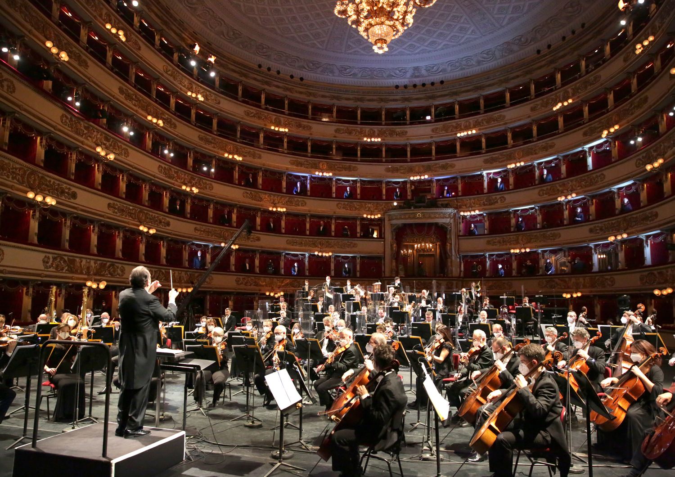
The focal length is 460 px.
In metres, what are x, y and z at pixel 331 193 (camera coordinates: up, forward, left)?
(3.25, 33.06, 0.40)

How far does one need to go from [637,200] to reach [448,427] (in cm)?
2043

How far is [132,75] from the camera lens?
74.7 ft

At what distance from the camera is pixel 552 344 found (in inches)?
340

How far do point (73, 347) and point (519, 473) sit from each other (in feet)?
23.3

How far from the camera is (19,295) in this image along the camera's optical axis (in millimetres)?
15906

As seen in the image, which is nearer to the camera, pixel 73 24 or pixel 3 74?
pixel 3 74

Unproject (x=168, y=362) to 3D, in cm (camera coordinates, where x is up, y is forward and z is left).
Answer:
(-173, 641, 235)

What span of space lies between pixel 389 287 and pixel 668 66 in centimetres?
1402

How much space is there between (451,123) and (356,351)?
27.0 m

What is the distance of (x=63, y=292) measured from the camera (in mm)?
17562

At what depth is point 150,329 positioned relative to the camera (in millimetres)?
5199

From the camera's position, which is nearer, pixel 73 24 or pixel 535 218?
pixel 73 24

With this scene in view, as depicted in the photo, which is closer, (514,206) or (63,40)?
(63,40)

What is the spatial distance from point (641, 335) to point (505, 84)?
81.1ft

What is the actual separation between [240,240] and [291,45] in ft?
45.6

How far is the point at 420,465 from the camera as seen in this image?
20.1 ft

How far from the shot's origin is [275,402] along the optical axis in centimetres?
986

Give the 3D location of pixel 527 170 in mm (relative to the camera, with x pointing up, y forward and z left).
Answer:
(4418, 29828, -12321)

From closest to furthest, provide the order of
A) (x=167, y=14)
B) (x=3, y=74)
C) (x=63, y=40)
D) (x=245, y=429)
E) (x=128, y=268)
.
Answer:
1. (x=245, y=429)
2. (x=3, y=74)
3. (x=63, y=40)
4. (x=128, y=268)
5. (x=167, y=14)

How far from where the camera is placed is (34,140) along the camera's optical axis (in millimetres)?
16766

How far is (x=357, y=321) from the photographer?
1619cm

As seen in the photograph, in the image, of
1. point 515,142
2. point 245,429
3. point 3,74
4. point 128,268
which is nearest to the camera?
point 245,429
